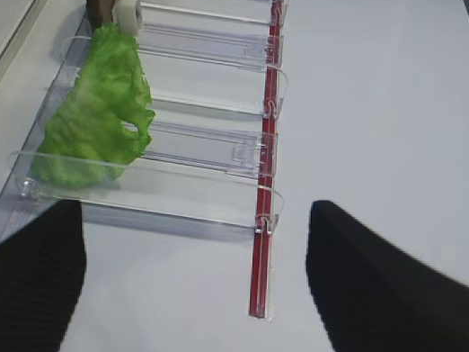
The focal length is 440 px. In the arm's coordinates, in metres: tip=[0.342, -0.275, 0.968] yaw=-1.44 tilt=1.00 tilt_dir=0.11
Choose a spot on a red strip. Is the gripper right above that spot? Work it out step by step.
Red strip: pixel (261, 248)
Going straight down, the gripper lands at: (187, 341)
Error right in the picture ≈ 0.049 m
Error up in the picture ≈ 0.057 m
Picture right, in the arm's axes = (cos(yaw), sin(yaw)) = (cos(-1.44), sin(-1.44)) = (0.130, -0.991)
Picture up, in the arm's axes = (-sin(yaw), cos(yaw)) = (0.991, 0.130)
Move = error right × picture right + error up × picture up = 0.049 × (0.130, -0.991) + 0.057 × (0.991, 0.130) = (0.063, -0.041) m
Target = tip + move = (0.342, -0.275) + (0.063, -0.041) = (0.405, -0.316) m
Distance to move = √(0.063² + (-0.041)²) = 0.075 m
Lined up (within 0.02 m)? 0.075 ≥ 0.02, so no
